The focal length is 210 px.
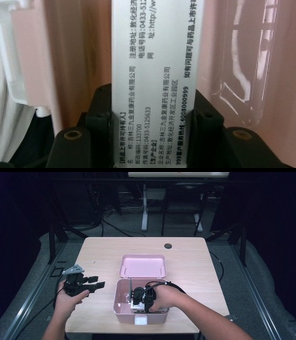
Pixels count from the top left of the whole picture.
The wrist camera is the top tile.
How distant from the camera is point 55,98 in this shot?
0.07 metres

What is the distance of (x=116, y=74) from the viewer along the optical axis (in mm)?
69

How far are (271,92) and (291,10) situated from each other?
0.225 ft

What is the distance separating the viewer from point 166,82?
7.1 centimetres

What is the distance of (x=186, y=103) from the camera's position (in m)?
0.07

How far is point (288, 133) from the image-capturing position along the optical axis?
0.576ft

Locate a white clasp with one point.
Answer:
[14,53]

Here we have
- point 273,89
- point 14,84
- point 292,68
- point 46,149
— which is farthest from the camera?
point 46,149

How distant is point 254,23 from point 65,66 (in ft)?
0.56

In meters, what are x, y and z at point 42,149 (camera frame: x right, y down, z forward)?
(-0.151, 0.093, 0.285)

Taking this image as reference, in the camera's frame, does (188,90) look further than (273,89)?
No

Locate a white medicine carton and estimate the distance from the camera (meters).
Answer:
(154, 68), 0.068 meters

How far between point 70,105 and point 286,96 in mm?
177

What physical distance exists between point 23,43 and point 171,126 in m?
0.06

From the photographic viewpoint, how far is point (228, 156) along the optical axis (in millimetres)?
64

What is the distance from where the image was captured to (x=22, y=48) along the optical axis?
0.06 metres

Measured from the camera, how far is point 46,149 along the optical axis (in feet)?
0.94

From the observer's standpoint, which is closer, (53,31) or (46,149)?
(53,31)

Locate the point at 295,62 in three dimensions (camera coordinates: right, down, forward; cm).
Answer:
(11.1, -1.6, 17.2)
